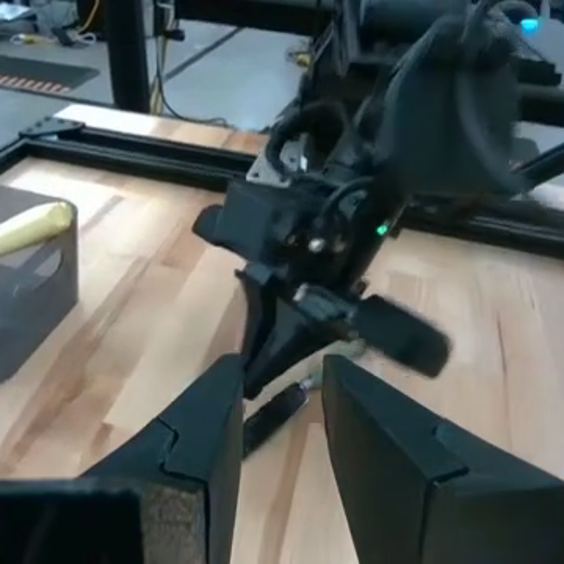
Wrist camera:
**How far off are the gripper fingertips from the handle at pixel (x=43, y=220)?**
29.5 cm.

